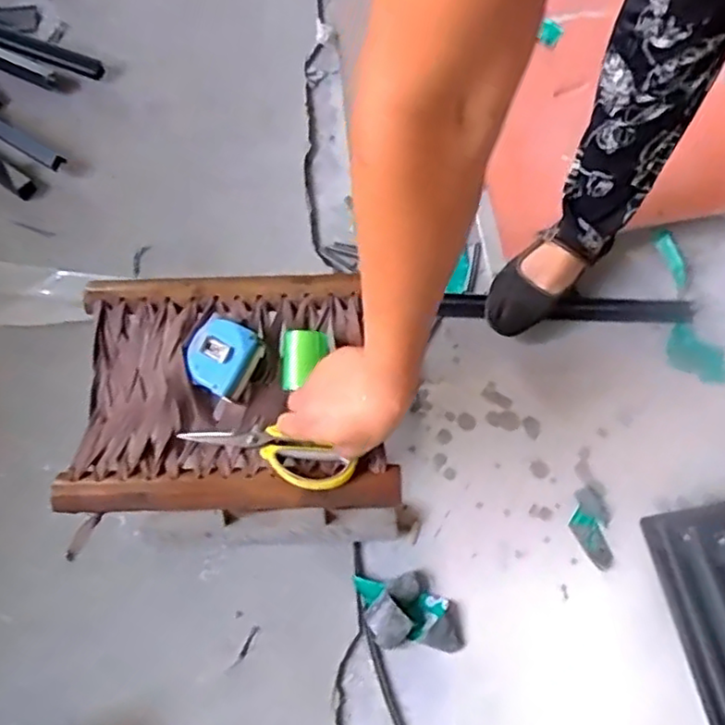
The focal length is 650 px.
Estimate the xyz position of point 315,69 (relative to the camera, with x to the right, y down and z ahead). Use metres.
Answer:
(-0.081, -0.506, 1.127)

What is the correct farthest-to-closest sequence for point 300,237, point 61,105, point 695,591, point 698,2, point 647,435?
1. point 300,237
2. point 61,105
3. point 647,435
4. point 695,591
5. point 698,2

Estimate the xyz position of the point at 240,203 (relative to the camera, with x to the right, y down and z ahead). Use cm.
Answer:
(-23.8, -31.1, 127.7)

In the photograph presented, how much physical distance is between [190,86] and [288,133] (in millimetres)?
225

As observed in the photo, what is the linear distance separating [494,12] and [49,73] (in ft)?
3.500

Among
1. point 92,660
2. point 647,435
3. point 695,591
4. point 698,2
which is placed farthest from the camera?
point 647,435

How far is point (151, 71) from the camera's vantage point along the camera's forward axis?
1.142 metres

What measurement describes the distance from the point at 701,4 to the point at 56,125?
92.4 centimetres

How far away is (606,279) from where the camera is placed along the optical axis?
3.217 feet

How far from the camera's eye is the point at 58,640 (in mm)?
787

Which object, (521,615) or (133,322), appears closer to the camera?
(133,322)

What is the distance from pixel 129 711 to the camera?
74.8 centimetres

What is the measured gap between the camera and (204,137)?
1.200 meters

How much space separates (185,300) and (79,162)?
0.533 meters

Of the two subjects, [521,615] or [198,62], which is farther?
[198,62]

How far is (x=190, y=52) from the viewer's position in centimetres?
118.9

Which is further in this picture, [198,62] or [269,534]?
[198,62]

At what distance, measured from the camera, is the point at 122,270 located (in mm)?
1116

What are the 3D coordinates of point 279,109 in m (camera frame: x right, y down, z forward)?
(-0.167, -0.511, 1.315)

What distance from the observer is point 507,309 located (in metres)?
0.883

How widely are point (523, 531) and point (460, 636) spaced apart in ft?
0.499

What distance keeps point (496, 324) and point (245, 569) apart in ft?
1.499

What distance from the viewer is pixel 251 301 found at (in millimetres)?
665
